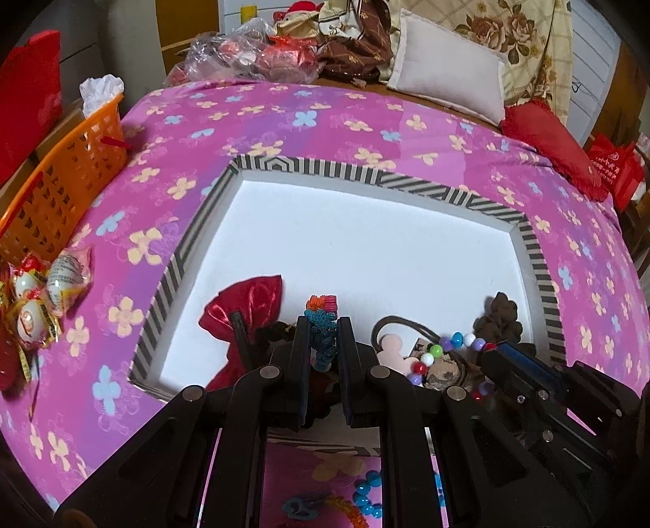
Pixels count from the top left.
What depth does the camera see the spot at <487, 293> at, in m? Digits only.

0.197

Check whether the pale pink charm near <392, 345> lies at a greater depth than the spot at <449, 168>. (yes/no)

No.

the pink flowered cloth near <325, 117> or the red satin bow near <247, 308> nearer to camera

red satin bow

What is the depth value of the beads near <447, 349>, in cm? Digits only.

15.8

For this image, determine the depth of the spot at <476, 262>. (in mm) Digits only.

215

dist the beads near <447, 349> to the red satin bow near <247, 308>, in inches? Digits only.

5.7

